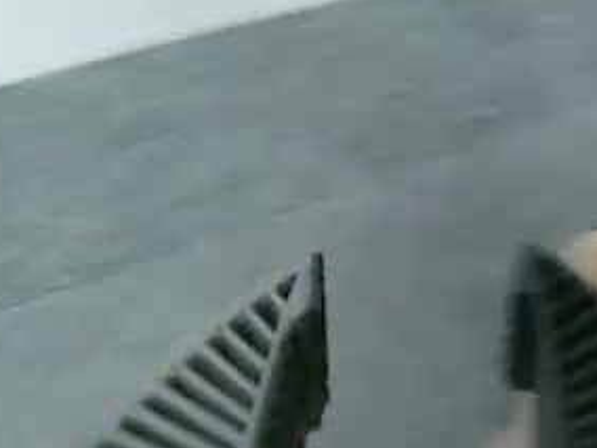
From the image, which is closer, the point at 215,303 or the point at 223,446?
the point at 223,446

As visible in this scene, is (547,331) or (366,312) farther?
(366,312)

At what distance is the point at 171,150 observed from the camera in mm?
418

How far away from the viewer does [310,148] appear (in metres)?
0.416

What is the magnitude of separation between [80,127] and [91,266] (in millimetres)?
67

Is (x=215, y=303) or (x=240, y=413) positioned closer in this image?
(x=240, y=413)

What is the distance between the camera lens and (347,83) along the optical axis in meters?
0.430

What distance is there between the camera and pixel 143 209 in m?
0.406

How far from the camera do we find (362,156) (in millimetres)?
413

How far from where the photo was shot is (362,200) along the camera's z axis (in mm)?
404

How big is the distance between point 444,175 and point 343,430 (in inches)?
4.55

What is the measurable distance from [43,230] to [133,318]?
56 mm

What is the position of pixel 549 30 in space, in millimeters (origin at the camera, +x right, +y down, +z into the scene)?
(119, -92, 439)

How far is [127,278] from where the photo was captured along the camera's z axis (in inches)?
15.47

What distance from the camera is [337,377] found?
1.222ft

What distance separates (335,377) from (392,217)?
0.071m

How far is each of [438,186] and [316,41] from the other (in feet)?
0.306

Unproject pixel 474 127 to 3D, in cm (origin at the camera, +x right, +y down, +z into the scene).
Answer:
(7.8, -4.3, 41.8)

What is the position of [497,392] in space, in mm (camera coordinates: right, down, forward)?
(76, 64, 366)

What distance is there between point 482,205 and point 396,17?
0.105 metres

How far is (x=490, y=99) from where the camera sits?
1.389ft
